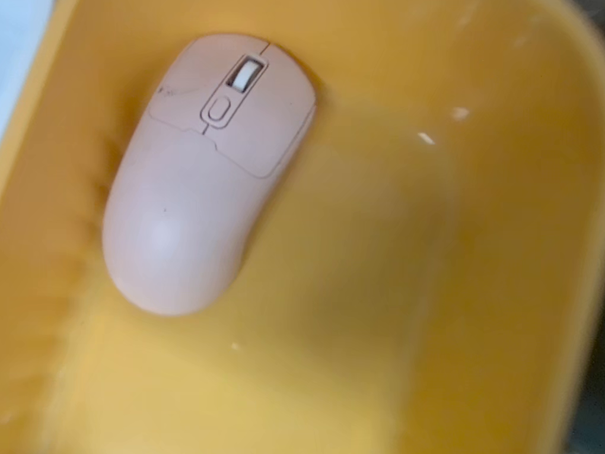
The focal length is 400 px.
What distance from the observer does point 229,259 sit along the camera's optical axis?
0.466 ft

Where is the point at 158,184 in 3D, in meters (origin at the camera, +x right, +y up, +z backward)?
(-0.051, 0.014, -0.134)

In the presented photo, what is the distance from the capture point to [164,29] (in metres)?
0.14

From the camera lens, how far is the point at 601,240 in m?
0.13

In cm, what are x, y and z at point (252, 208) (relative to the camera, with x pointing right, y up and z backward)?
(-1.9, 0.6, -14.2)

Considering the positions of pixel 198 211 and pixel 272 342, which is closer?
pixel 198 211

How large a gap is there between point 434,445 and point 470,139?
4.19 inches

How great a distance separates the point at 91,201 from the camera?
0.14m

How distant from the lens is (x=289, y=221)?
6.89 inches

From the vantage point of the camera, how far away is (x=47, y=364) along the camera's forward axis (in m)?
0.14

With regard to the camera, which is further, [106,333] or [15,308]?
[106,333]

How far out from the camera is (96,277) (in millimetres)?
157

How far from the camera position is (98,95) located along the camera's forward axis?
129 millimetres

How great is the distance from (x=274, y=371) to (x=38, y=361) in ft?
0.31

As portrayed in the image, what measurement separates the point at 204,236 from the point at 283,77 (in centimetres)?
6.4

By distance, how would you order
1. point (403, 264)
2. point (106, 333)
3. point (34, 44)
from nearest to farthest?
point (34, 44), point (106, 333), point (403, 264)

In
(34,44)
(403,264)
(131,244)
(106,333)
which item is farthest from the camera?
(403,264)

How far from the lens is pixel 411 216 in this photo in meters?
0.18

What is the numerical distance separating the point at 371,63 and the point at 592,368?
11.4 cm

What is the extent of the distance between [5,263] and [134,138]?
0.201 feet

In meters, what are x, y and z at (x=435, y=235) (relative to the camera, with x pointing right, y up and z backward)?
(0.052, -0.004, -0.180)

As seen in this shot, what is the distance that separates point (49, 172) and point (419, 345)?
15.2cm

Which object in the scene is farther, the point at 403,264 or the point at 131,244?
the point at 403,264
